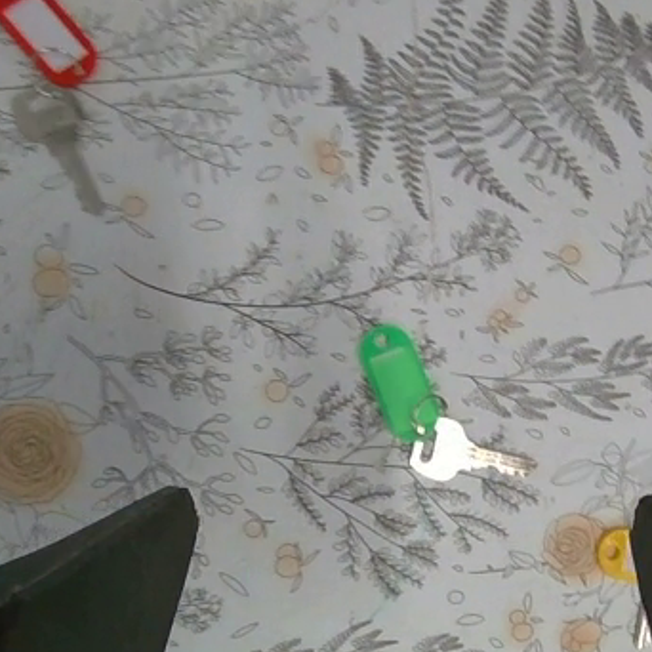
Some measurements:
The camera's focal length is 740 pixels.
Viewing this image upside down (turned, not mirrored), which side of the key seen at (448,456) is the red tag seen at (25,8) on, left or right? Right
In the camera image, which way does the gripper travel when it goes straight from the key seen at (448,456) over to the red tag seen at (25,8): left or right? Left
